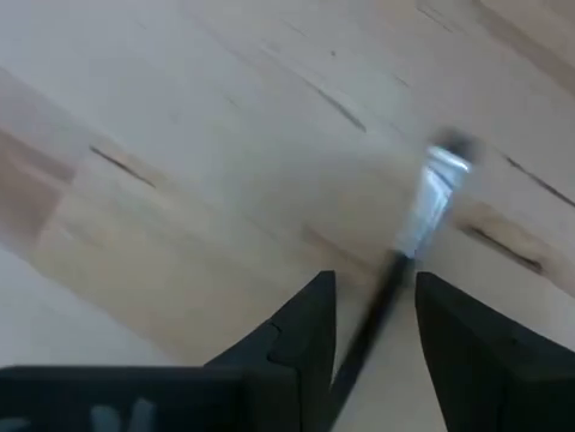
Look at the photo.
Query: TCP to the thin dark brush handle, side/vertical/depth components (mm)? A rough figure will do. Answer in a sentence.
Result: In the end effector's own frame, reaching the thin dark brush handle takes a move of 4 millimeters to the right, 1 millimeter up and 1 millimeter back.
